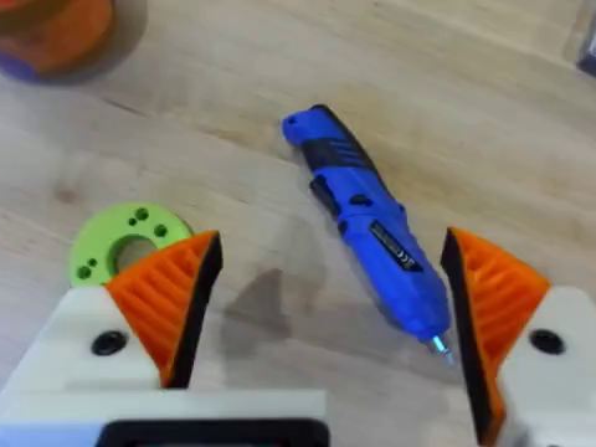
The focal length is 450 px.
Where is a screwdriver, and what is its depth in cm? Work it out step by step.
Position in the image: (374, 242)
Edges: (305, 110), (447, 353)
Apparent size = √((447 - 305)² + (353 - 110)²) = 281 px
True size ≈ 22.0 cm
Distance from the camera = focal length · true size / apparent size = 450 · 22.0 / 281 = 35.2 cm
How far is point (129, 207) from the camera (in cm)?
34.1
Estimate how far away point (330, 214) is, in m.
0.375
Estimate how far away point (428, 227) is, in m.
0.386
